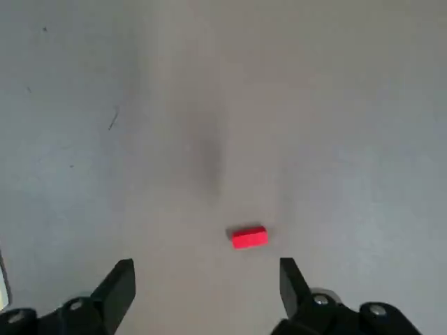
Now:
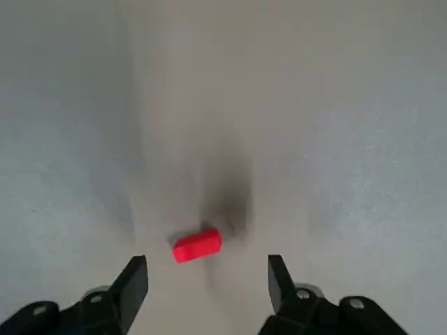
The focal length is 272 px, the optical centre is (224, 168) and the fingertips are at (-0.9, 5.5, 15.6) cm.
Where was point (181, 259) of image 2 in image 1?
[238, 246]
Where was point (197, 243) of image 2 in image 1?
[250, 235]
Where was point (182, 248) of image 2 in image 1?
[238, 238]
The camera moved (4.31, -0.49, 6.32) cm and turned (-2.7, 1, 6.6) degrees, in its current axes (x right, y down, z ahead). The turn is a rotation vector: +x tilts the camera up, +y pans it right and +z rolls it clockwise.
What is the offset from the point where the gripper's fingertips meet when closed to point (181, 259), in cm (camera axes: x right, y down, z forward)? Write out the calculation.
Same point in image 1: (238, 246)
Lens distortion: small
Corrected for the turn = (238, 246) rotated by (2.7, -1, -6.6) degrees = (241, 230)
Disparity in x = 241 - 181 = 60 px
Pixels from centre = 241 - 224 = 17 px
Depth = (focal length · move right - pixels from centre · move ahead) / disparity = (272 · 4.31 - 17 · 6.32) / 60 = (1172.32 - 107.44) / 60 = 1064.88 / 60 = 17.7 cm
Right of the camera = (x - centre x) · depth / focal length = (181 - 224) · 17.7 / 272 = -2.8 cm
Down from the camera = (y - centre y) · depth / focal length = (259 - 168) · 17.7 / 272 = 5.9 cm
Offset = (right, down, depth) - fingertips = (-2.8, 5.9, 17.7) - (-0.9, 5.5, 15.6) = (-1.9, 0.4, 2.1) cm
Between the fingers? no
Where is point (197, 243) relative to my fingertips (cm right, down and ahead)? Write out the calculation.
Same point in image 1: (250, 235)
Lens distortion: small
Corrected for the turn = (250, 235) rotated by (2.7, -1, -6.6) degrees = (252, 218)
Disparity in x = 252 - 197 = 55 px
Pixels from centre = 252 - 224 = 28 px
Depth = (focal length · move right - pixels from centre · move ahead) / disparity = (272 · 4.31 - 28 · 6.32) / 55 = (1172.32 - 176.96) / 55 = 995.36 / 55 = 18.1 cm
Right of the camera = (x - centre x) · depth / focal length = (197 - 224) · 18.1 / 272 = -1.8 cm
Down from the camera = (y - centre y) · depth / focal length = (243 - 168) · 18.1 / 272 = 5.0 cm
Offset = (right, down, depth) - fingertips = (-1.8, 5.0, 18.1) - (-0.9, 5.5, 15.6) = (-0.9, -0.5, 2.5) cm
Between the fingers? no
